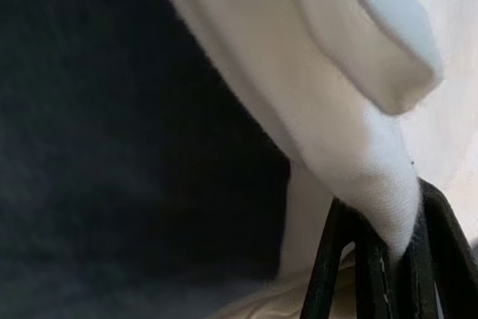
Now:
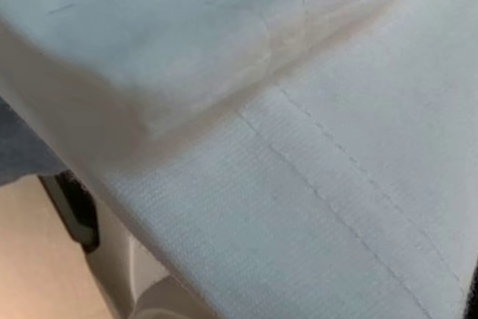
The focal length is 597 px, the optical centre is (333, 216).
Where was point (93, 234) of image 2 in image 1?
out of view
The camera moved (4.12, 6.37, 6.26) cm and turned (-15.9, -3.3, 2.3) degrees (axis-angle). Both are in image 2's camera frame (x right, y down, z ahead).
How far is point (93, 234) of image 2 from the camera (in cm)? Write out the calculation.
Same point in image 1: out of view, so can't triangulate
Depth by eye ≈ 68.1 cm
